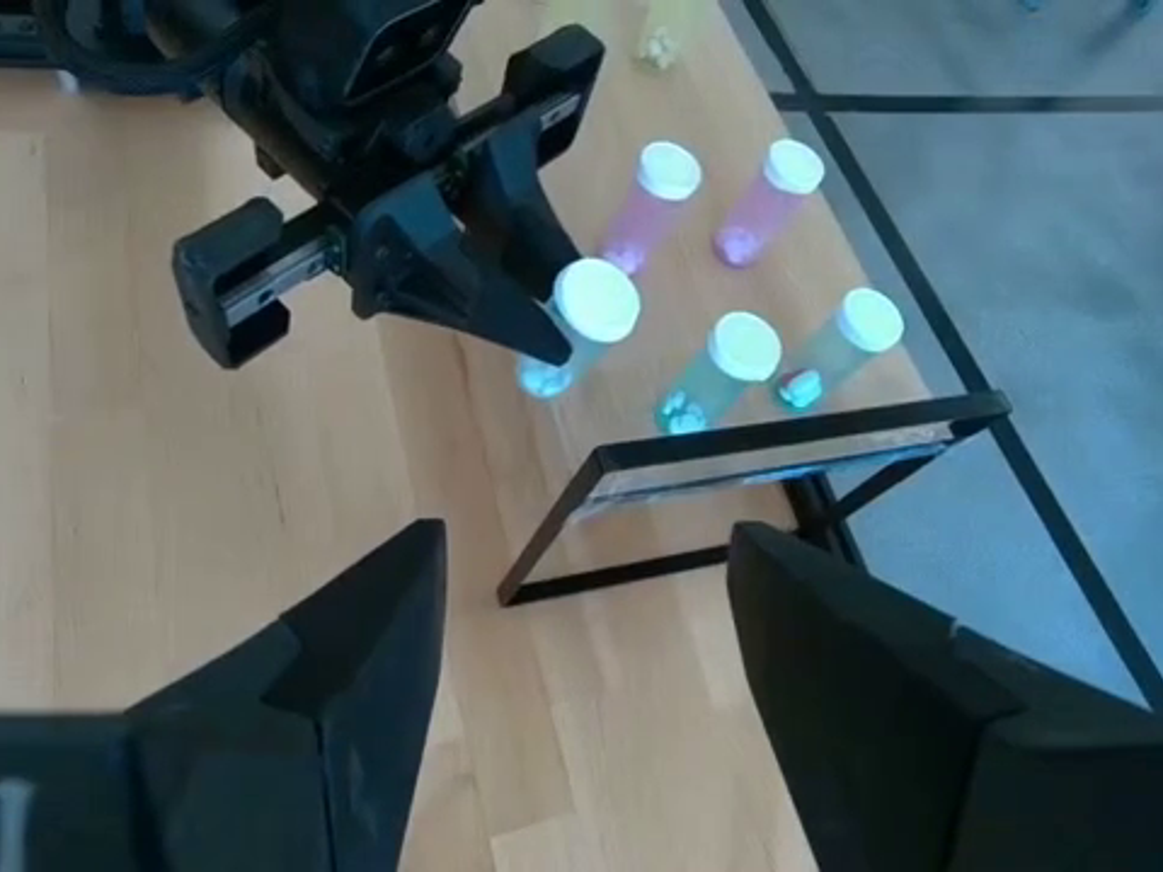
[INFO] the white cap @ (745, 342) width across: 1.1 in
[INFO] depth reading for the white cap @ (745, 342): 11.5 in
